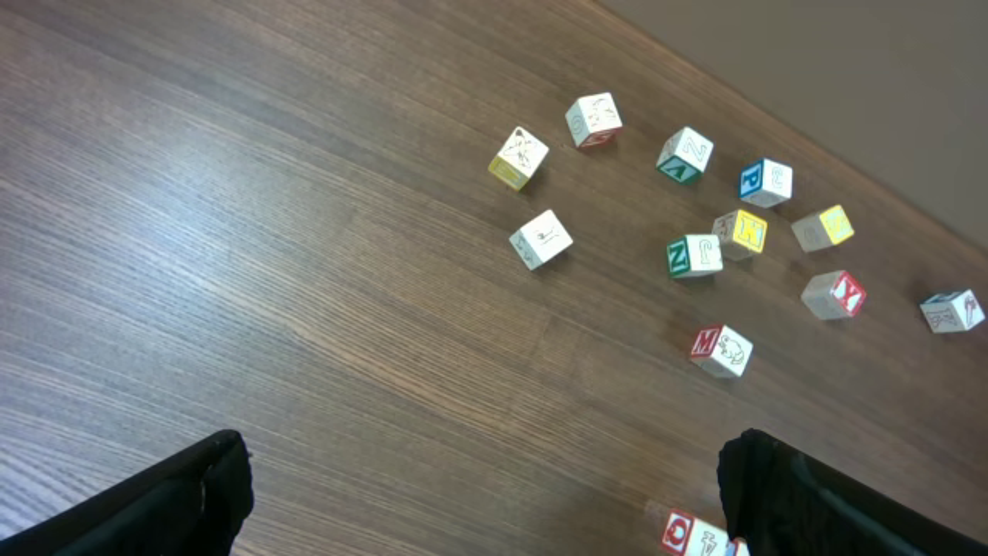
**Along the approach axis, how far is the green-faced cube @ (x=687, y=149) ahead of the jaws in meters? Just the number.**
0.344

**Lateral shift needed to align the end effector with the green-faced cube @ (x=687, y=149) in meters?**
right: 0.158

